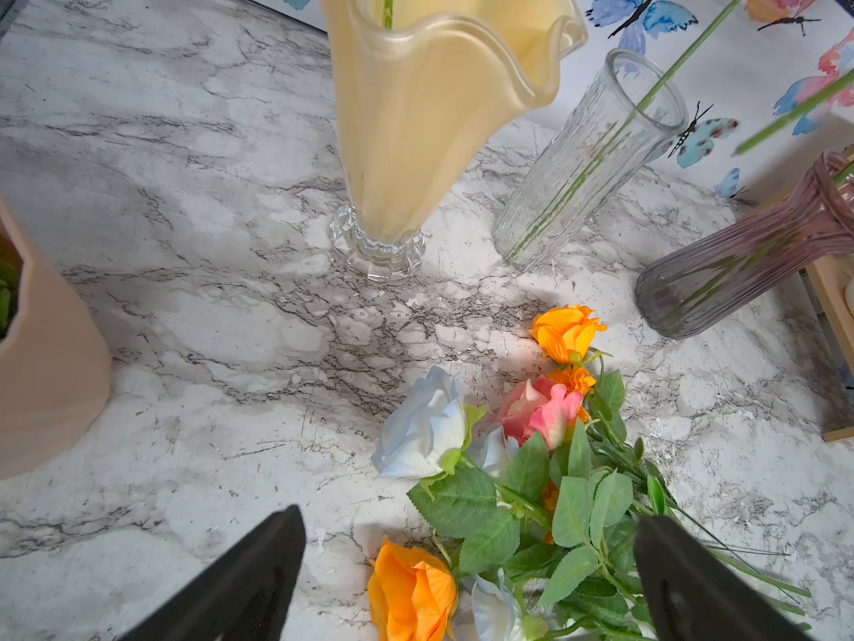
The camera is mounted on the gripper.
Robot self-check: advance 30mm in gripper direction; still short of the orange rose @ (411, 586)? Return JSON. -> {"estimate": true}
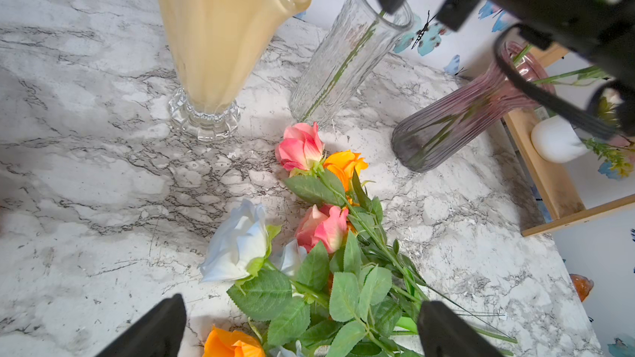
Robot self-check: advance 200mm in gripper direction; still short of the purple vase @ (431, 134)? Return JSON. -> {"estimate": true}
